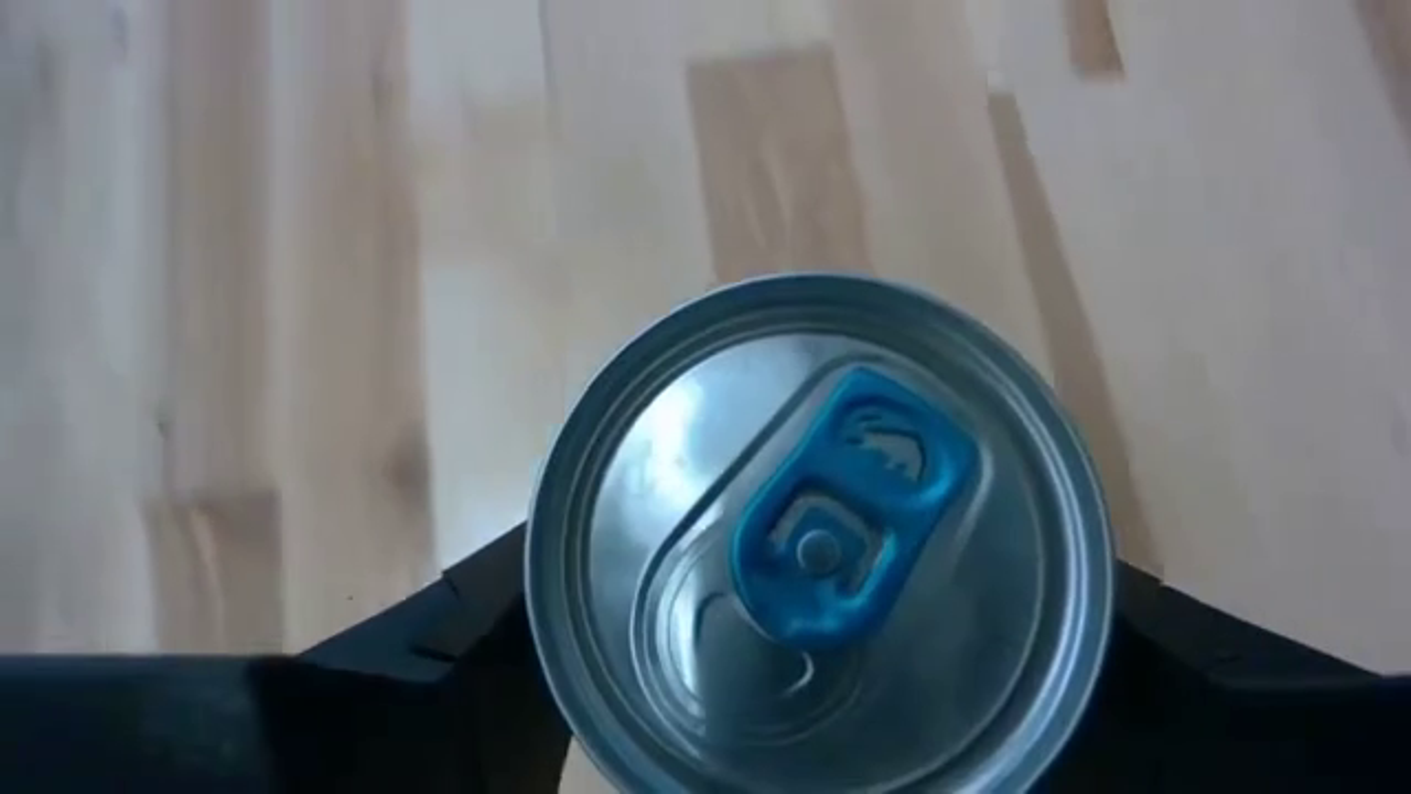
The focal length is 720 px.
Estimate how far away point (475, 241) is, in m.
0.21
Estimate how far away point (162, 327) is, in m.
0.21
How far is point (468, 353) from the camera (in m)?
0.21
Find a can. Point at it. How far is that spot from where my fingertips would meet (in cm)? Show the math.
Where the fingertips would meet: at (778, 528), depth ≈ 11.0 cm
Can: at (821, 548), depth ≈ 6.9 cm
Ahead = object depth − fingertip depth = 6.9 − 11.0 = -4.1 cm
Right of the fingertips ≈ 0.0 cm
Down from the fingertips ≈ -0.5 cm
Total distance = √(ahead² + right² + down²) = √((-4.1)² + 0.0² + (-0.5)²) = 4.1 cm
